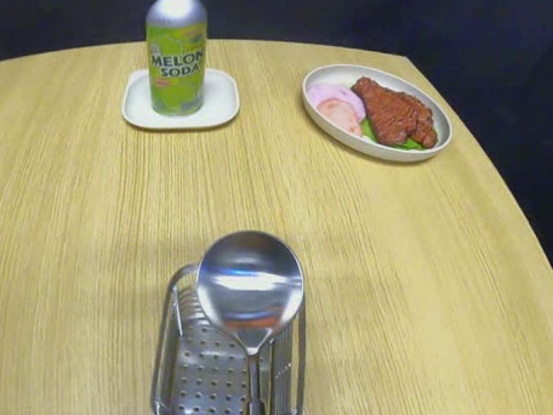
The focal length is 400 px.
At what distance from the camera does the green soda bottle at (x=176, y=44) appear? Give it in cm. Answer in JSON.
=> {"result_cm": 36.0}
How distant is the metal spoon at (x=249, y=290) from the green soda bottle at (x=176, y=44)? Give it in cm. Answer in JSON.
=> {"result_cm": 31.6}
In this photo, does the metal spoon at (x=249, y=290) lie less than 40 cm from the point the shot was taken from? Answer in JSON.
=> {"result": true}
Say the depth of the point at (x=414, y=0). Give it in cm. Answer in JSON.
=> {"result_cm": 62.5}
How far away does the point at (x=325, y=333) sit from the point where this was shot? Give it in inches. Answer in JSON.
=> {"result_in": 11.8}
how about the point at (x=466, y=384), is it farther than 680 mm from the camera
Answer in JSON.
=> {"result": false}
